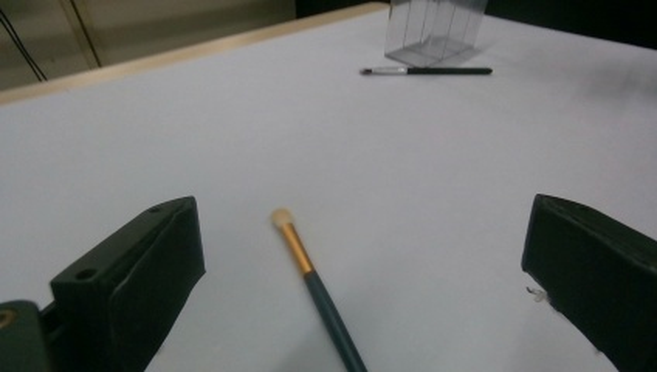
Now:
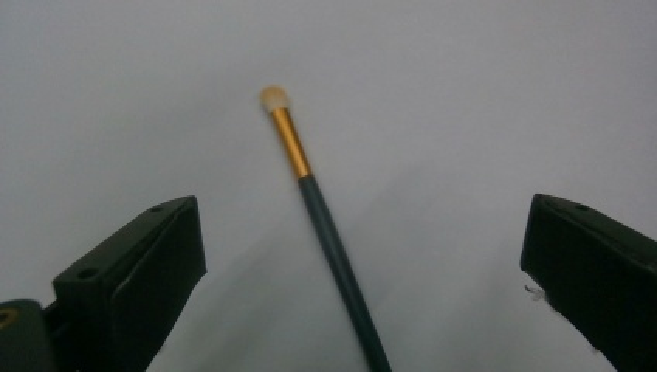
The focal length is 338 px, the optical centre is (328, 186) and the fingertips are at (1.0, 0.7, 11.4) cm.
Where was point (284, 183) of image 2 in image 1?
[291, 280]
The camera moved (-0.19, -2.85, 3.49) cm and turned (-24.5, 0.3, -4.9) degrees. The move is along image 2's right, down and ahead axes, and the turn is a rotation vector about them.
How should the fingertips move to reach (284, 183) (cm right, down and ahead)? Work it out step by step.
Match in image 1: (291, 280)
Lens distortion: small
Without the rotation = (291, 280) rotated by (24.5, -0.3, 4.9) degrees = (289, 129)
Shift in y = 129 − 183 = -54 px
Pixels from centre = 129 − 186 = -57 px
Depth = (focal length × move down − pixels from centre × move ahead) ÷ shift = (338 × (-2.85) − (-57) × 3.49) ÷ (-54) = (-963.3 − (-198.93)) ÷ (-54) = -764.37 ÷ (-54) = 14.2 cm
Right of the camera = (x − centre x) × depth ÷ focal length = (284 − 328) × 14.2 ÷ 338 = -1.8 cm
Down from the camera = (y − centre y) × depth ÷ focal length = (183 − 186) × 14.2 ÷ 338 = -0.1 cm
Offset = (right, down, depth) − fingertips = (-1.8, -0.1, 14.2) − (1.0, 0.7, 11.4) = (-2.8, -0.8, 2.8) cm
Is that point where the fingertips would close? no
